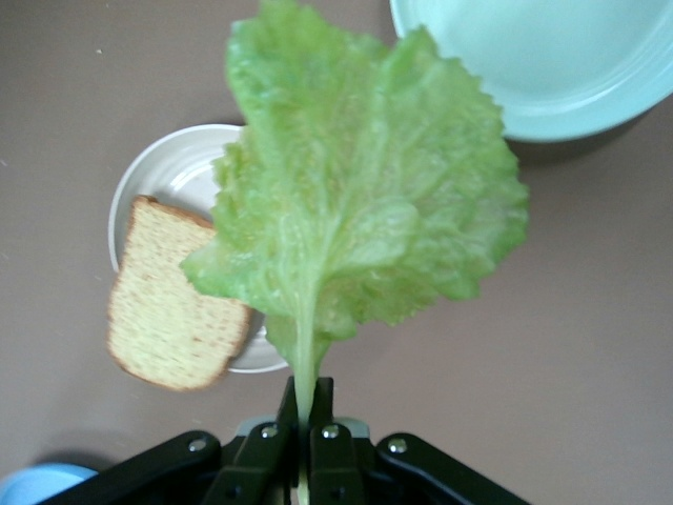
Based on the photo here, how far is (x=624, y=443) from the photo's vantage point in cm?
32.8

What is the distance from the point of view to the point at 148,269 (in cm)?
31.4

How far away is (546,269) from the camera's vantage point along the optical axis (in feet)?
0.987

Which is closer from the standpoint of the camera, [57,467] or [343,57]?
[343,57]

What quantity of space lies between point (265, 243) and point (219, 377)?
22.7 centimetres

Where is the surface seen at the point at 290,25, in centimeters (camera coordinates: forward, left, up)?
(12.6, 1.5, 7.1)

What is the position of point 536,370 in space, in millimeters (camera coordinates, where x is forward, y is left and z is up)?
(324, -158, -93)

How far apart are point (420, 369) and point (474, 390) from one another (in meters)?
0.048

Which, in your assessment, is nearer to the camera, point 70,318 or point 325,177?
point 325,177

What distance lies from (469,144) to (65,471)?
1.631 ft

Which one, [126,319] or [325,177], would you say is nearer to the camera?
[325,177]

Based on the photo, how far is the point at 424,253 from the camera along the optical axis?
5.16 inches

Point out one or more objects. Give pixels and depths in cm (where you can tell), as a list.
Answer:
- mint green plate (547,63): 25.8 cm
- beige plate (180,169): 31.6 cm
- ruffled green lettuce leaf (358,210): 12.9 cm
- blue plate (32,489)

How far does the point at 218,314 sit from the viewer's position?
31.5cm

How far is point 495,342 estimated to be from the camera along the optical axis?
0.323m

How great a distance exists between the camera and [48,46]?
318 mm

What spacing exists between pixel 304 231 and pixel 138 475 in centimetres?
7.9

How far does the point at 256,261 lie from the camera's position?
140 mm
